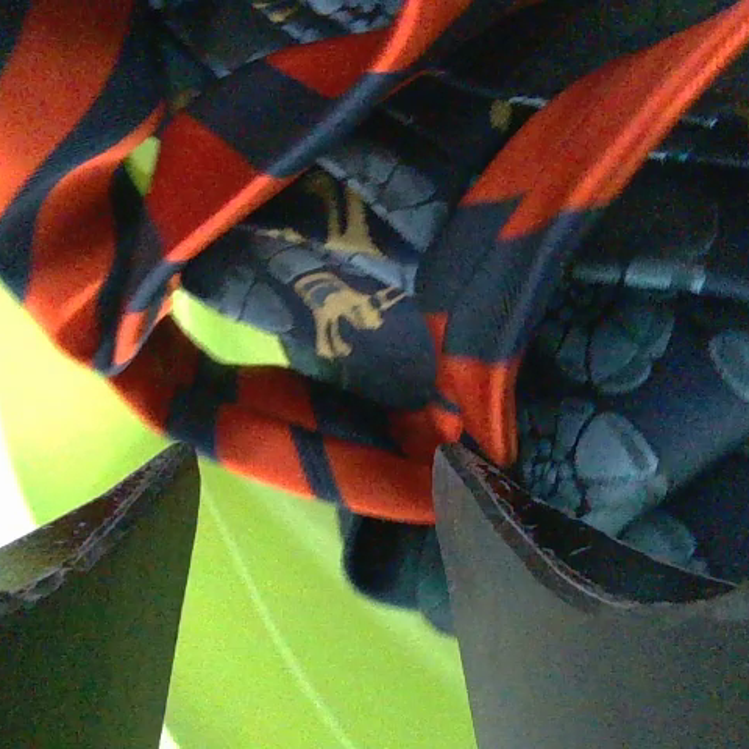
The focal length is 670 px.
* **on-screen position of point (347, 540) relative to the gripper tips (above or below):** below
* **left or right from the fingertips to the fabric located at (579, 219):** right
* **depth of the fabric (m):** 0.096
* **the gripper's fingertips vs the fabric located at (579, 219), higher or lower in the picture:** lower
